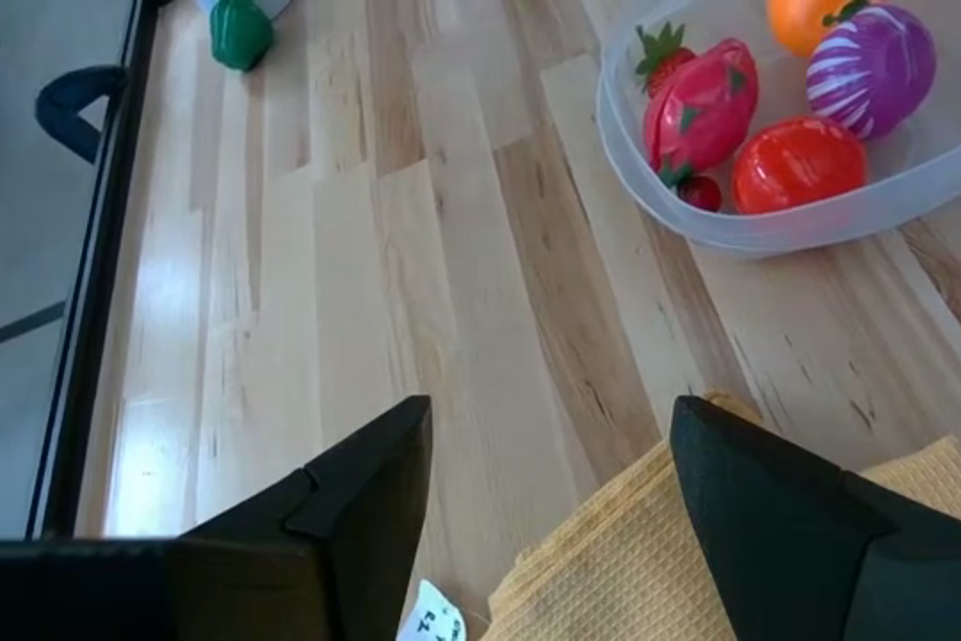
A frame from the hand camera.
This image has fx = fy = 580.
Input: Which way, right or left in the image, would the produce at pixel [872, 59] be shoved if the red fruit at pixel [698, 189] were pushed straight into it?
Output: right
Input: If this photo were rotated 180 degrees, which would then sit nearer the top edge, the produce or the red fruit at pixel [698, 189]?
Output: the red fruit
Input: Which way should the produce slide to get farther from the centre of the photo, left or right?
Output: right
